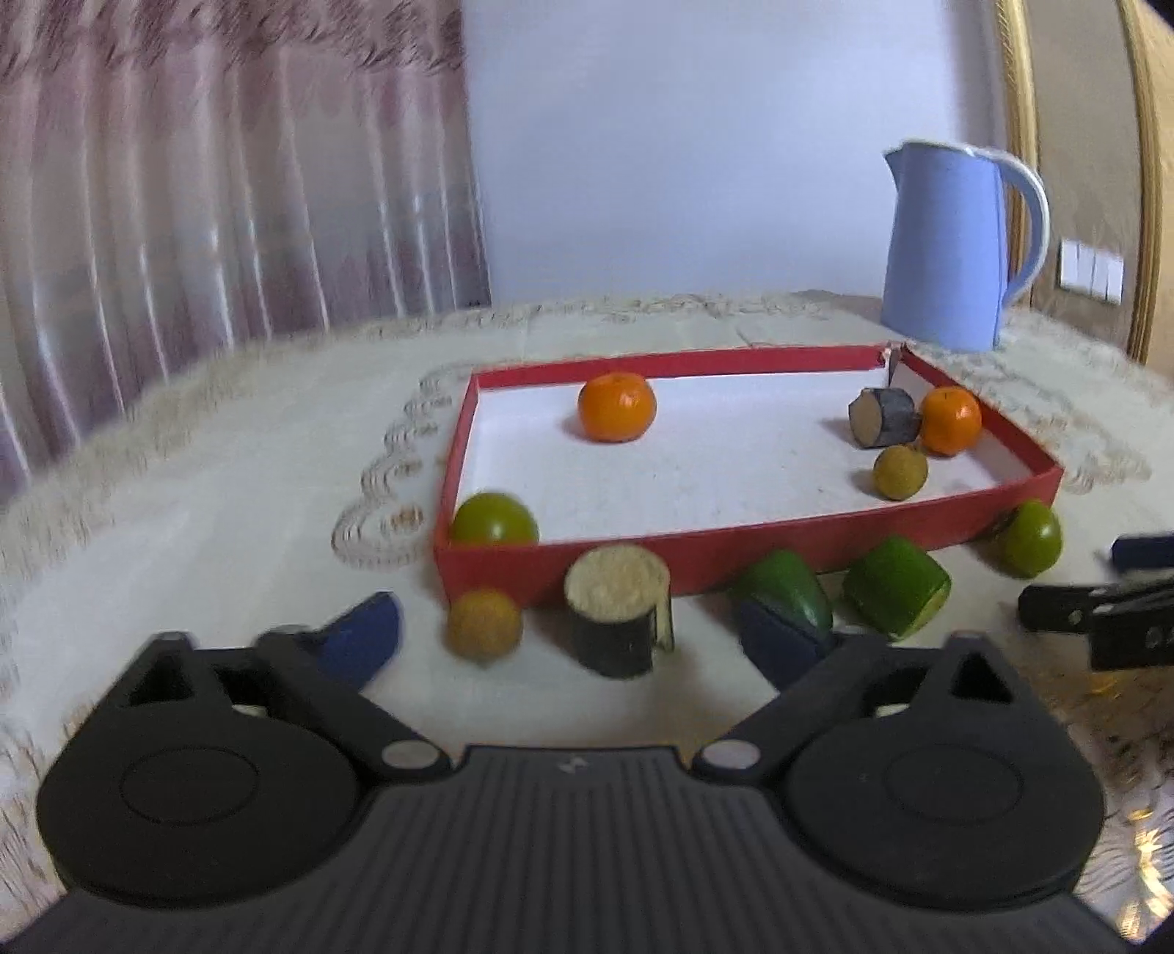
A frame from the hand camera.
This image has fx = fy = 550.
I need the 3D location of the pale blue kettle in the camera's coordinate frame (x right, y forward, z up). What is it in mm?
(408, 472, 192)

